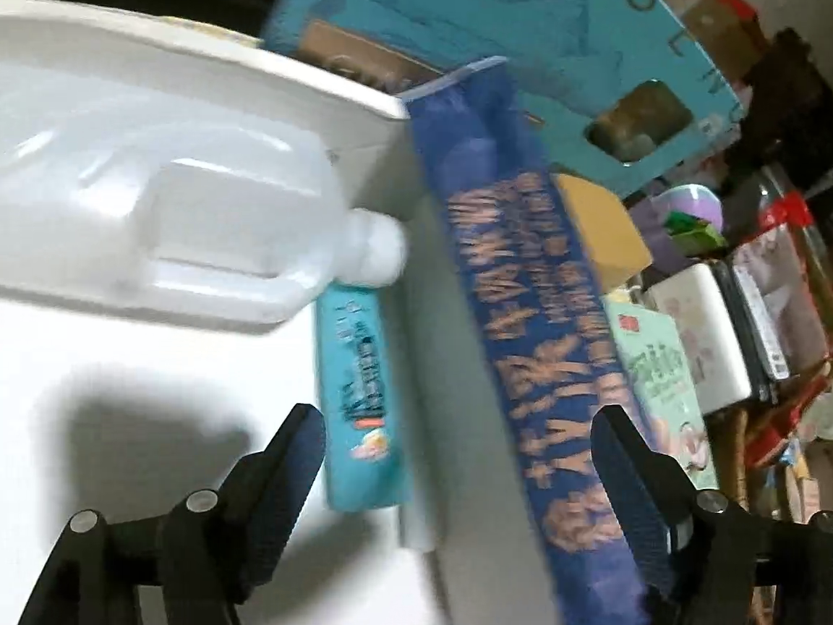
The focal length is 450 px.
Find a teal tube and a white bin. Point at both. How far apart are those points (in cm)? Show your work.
Teal tube: at (359, 393), depth ≈ 21.1 cm
White bin: at (120, 53), depth ≈ 12.5 cm
Offset in the image plane ≈ 17.6 cm
Depth offset = 21.1 - 12.5 = 8.6 cm
Distance = sqrt(offset in the image plane^2 + depth offset^2) = sqrt(17.6^2 + 8.6^2) = 19.6 cm
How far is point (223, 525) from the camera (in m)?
0.067
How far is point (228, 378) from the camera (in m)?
0.198
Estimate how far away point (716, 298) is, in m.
0.445
